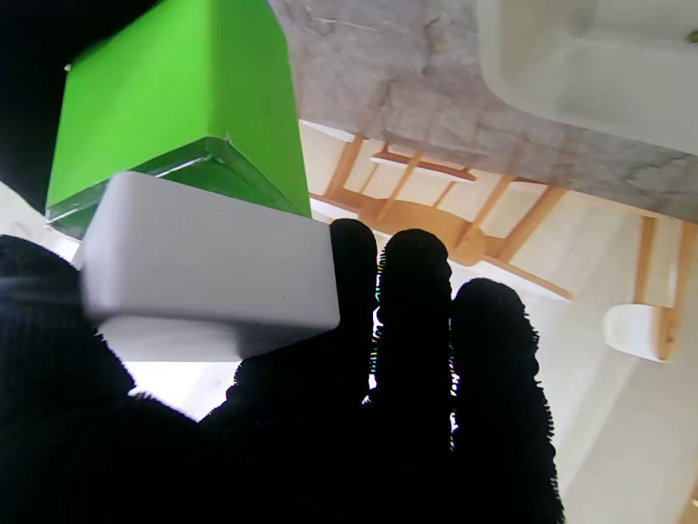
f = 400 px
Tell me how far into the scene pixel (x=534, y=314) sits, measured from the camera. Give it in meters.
0.408
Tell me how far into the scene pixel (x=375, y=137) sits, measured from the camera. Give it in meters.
0.572
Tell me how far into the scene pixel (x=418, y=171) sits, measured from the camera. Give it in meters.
0.549
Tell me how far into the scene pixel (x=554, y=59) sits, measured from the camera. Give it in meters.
0.231
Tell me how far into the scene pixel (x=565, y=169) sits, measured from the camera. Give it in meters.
0.410
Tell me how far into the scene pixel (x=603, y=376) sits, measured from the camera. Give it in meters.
0.366
